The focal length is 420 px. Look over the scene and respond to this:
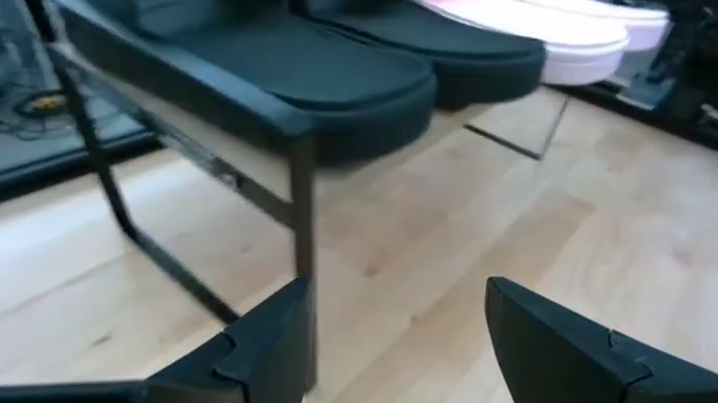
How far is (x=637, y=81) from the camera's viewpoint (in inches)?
25.38

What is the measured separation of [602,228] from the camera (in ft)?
1.348

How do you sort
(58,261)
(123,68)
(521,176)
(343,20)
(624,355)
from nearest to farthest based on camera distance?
(624,355), (123,68), (343,20), (58,261), (521,176)

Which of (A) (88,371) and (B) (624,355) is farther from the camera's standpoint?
(A) (88,371)

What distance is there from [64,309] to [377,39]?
0.837 feet

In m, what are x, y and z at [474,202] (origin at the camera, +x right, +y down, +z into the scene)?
(0.115, 0.002, 0.419)

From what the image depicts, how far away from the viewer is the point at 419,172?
44.7 centimetres

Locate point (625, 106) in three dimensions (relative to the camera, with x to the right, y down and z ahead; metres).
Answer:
(0.404, -0.144, 0.639)

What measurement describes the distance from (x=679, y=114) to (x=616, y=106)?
8.1 centimetres

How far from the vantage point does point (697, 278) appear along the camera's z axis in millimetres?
369

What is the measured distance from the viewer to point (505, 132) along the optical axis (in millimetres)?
548

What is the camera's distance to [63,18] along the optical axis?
20.0 centimetres

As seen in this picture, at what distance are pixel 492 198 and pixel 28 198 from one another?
0.414 meters

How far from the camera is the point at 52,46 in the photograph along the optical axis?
0.223 m

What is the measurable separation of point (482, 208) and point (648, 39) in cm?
18.7

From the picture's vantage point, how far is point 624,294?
34.4 cm

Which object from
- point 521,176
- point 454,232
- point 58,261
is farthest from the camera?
point 521,176

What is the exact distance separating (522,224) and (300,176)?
0.315 meters

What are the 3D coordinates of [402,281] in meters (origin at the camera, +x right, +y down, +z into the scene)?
(0.034, 0.062, 0.325)

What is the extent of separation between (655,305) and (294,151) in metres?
0.347

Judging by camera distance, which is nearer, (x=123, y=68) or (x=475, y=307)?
(x=123, y=68)

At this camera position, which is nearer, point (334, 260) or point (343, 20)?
point (343, 20)

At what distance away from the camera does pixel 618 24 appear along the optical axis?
0.981 ft
